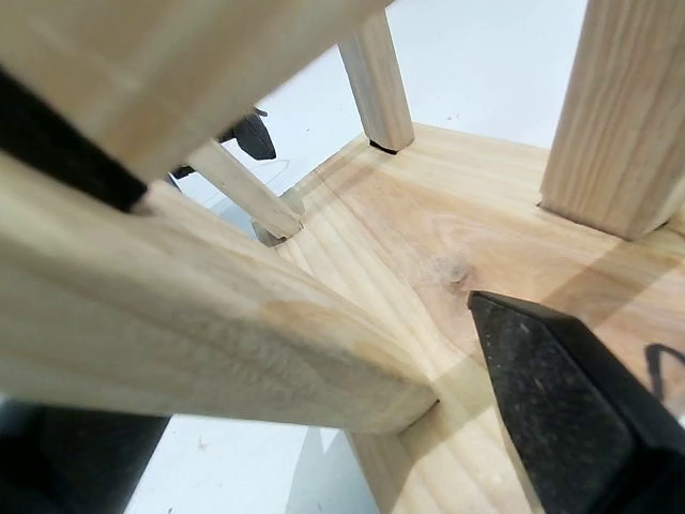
Looking through the camera, the spot at (567, 126) is about 4.7 inches away.
The nearer to the camera, of the spot at (429, 364) and the spot at (443, 243), is the spot at (429, 364).
Measured from the camera, the spot at (148, 138) is 2.0 inches away.
Measured from the camera, the farther of the spot at (621, 288) and the spot at (526, 191) is the spot at (526, 191).
